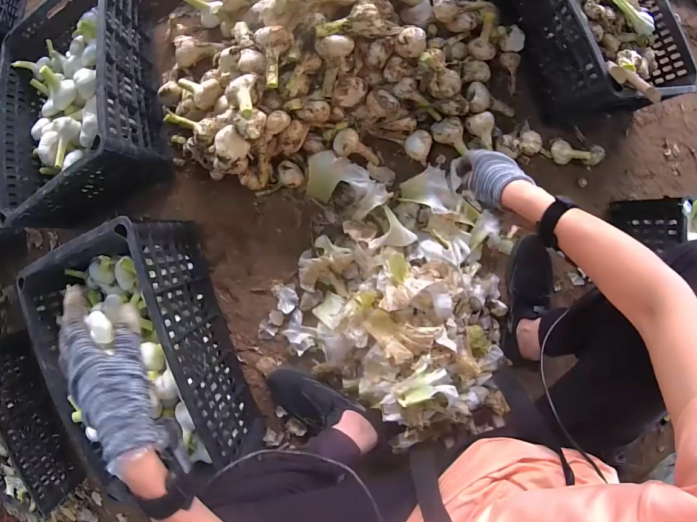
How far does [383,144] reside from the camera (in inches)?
25.21

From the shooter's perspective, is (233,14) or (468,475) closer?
(468,475)

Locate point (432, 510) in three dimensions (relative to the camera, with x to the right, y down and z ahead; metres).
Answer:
(0.091, 0.295, 0.359)

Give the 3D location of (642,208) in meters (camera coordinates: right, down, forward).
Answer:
(0.580, -0.110, 0.566)

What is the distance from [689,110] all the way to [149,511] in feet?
4.509

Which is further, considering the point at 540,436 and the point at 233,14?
the point at 233,14

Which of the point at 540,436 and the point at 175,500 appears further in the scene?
the point at 540,436

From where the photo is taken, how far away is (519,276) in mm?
613

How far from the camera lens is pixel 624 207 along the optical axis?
63.7cm

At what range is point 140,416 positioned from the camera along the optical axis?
0.791ft

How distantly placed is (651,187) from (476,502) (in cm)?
81.6

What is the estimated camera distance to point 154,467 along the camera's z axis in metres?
0.232

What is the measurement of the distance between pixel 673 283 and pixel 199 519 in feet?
1.544

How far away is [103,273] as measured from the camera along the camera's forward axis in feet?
1.799

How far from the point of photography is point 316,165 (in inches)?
24.15

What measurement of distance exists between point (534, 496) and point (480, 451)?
14.2 cm

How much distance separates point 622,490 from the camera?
17.3cm

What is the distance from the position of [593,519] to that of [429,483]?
0.251 meters

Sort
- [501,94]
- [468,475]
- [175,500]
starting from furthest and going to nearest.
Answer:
[501,94] > [468,475] > [175,500]

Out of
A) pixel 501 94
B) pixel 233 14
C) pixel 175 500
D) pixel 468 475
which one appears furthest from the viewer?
pixel 501 94

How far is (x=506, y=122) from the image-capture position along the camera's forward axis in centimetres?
63.8

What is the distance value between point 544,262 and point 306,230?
440 millimetres

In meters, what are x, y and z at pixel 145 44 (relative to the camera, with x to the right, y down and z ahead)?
(-0.452, -0.462, 0.618)
